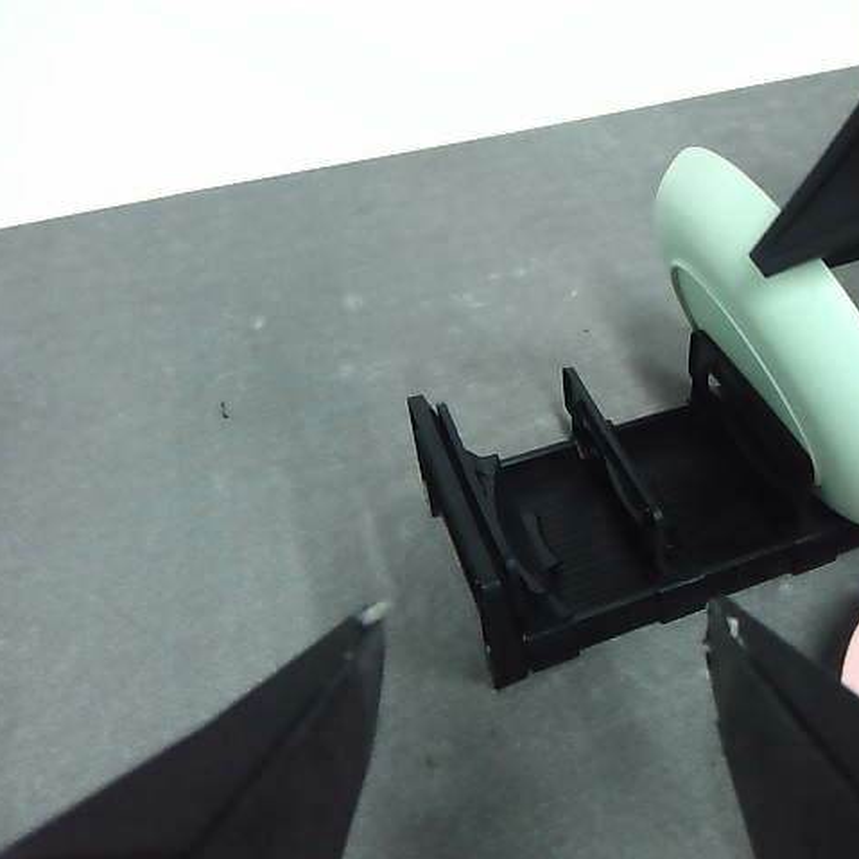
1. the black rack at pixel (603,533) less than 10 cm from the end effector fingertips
no
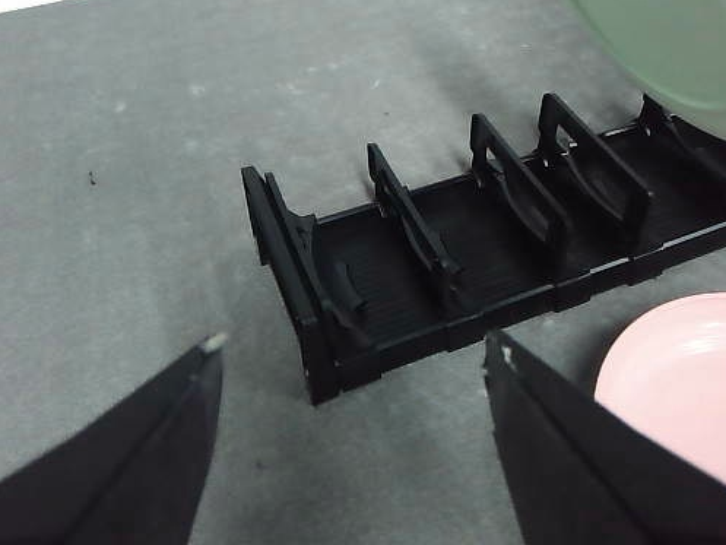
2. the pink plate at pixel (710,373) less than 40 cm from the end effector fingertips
yes
